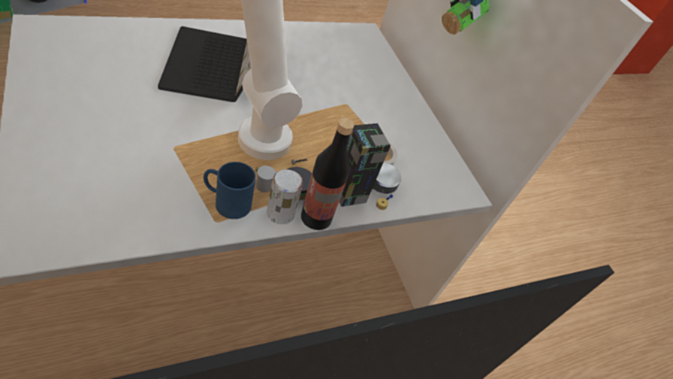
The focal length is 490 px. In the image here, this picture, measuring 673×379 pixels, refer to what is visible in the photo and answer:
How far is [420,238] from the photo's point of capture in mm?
1743

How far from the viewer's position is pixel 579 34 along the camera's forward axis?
3.432ft

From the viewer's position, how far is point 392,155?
1334mm

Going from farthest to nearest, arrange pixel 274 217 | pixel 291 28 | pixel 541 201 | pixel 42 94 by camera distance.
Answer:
pixel 541 201
pixel 291 28
pixel 42 94
pixel 274 217

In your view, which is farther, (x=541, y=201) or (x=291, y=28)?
(x=541, y=201)

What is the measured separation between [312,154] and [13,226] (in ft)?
2.25

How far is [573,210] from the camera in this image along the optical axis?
7.895ft

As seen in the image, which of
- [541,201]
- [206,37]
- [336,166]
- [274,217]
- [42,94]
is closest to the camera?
[336,166]

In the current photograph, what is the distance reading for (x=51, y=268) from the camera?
0.93 meters

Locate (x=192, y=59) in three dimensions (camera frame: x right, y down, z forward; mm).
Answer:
(-419, -378, 1415)

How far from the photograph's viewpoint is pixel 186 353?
5.059ft

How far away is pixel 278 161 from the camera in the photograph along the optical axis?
1245 millimetres

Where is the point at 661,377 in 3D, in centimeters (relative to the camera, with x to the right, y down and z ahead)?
(126.3, 72.9, 188.7)

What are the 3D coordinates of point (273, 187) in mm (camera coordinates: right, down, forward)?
(-135, -4, 1041)

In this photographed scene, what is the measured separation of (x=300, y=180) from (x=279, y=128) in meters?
0.21

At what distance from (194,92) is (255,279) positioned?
74.4 cm

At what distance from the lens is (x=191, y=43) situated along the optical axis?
1.47 metres

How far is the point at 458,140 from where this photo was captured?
1.48 metres

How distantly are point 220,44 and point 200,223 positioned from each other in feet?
2.20

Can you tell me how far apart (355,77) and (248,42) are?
606 mm

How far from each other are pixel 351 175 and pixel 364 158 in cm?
6.1

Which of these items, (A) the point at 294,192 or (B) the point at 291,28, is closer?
(A) the point at 294,192

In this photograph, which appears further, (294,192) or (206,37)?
(206,37)
